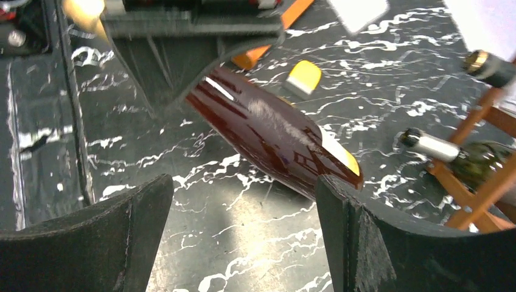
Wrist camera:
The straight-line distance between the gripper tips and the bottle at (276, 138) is 0.080 m.
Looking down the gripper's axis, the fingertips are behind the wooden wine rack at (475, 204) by 0.068 m.
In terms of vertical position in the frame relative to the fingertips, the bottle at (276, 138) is further up.
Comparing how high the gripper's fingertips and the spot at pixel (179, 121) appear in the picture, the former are lower.
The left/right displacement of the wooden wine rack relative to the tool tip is 0.277 m right.
